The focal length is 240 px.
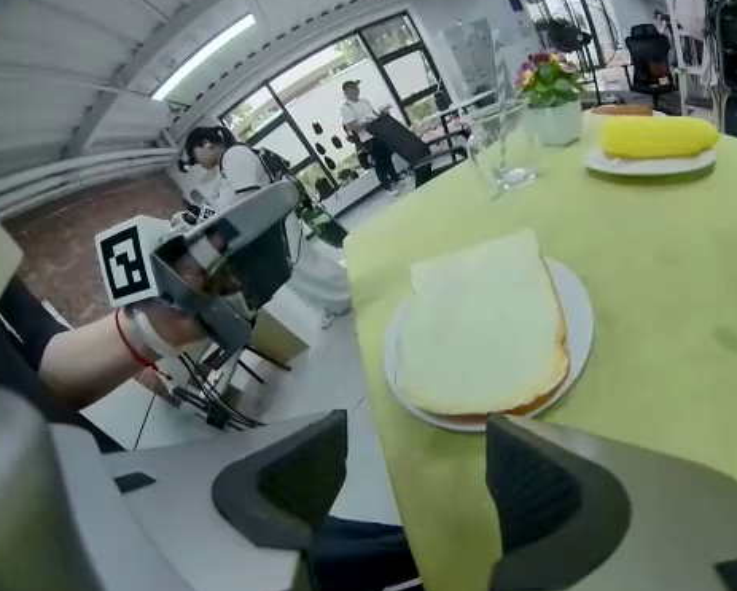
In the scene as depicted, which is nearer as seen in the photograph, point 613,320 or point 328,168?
point 613,320

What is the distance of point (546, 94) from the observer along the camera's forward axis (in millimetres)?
222

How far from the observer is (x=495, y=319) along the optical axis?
151 millimetres

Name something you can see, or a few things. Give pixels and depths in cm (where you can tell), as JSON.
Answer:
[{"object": "bread", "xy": [483, 319]}, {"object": "plate", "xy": [581, 305], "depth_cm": 11.3}]

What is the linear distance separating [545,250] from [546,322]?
86 mm

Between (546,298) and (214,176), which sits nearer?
(546,298)

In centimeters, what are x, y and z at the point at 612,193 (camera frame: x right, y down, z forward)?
(24.5, -10.9, 15.7)

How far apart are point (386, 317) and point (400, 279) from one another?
5.7 cm

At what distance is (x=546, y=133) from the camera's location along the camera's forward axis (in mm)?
276

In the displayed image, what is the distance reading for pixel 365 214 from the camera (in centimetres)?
364.0

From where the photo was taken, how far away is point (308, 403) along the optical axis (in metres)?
1.46

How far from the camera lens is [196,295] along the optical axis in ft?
0.69

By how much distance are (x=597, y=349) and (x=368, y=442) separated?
117.0 centimetres

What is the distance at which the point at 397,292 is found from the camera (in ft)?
0.86

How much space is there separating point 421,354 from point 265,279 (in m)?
0.18

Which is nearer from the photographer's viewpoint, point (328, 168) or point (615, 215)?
point (615, 215)

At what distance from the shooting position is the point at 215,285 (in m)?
0.23

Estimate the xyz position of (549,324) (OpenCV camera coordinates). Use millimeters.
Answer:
(112, 18, 122)
